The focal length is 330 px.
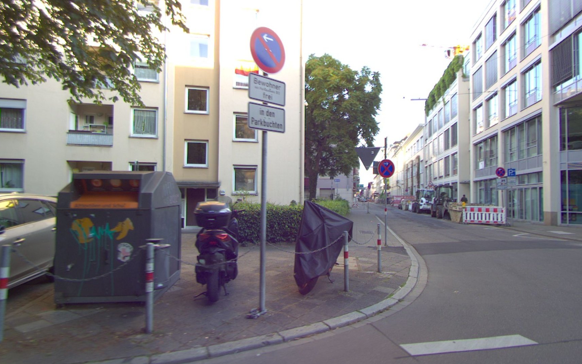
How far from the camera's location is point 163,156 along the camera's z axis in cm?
1722

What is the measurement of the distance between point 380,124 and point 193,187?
766 inches

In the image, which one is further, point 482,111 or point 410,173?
point 410,173

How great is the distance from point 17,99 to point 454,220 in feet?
78.5

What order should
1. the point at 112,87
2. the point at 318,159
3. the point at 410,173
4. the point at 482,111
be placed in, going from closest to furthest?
the point at 112,87 → the point at 482,111 → the point at 318,159 → the point at 410,173

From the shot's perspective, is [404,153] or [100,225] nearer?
[100,225]

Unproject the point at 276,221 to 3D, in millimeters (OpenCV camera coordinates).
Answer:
(-451, 1141, 10002)

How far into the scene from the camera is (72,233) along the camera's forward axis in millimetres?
4318

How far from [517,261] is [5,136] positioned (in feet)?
68.4

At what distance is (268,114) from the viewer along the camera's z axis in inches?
170

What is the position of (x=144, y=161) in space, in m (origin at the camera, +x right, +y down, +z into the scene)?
(-7.51, -1.01, 17.17)

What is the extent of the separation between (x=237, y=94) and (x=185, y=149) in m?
14.8

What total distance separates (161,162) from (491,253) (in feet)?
49.2

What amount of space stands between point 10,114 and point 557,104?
31118 millimetres

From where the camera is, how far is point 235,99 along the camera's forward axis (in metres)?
4.11

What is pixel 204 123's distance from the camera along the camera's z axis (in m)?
18.0

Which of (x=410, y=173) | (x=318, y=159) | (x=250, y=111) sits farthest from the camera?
(x=410, y=173)

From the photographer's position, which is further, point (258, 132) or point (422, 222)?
point (422, 222)

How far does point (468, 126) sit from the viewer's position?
31794 mm

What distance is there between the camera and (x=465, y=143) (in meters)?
35.4

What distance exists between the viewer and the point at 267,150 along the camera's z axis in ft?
60.1

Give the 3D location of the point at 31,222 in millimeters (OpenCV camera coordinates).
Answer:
(-4098, 610, 5308)

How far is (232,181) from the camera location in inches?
713
